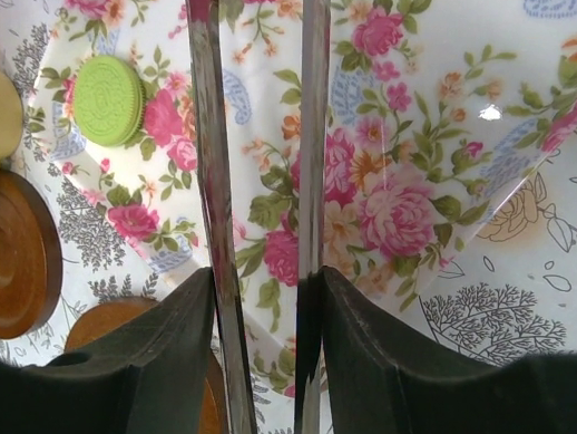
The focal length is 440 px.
estimated 3D distance, the tray at pixel [404, 115] to the spot at pixel [81, 23]:
17.3 cm
measured depth of the tray at pixel [404, 115]:
16.3 cm
farther from viewpoint the spot at pixel [181, 375] vs the spot at pixel [81, 23]:
The spot at pixel [81, 23]
distance from camera to the spot at pixel [46, 354]:
27.5 cm
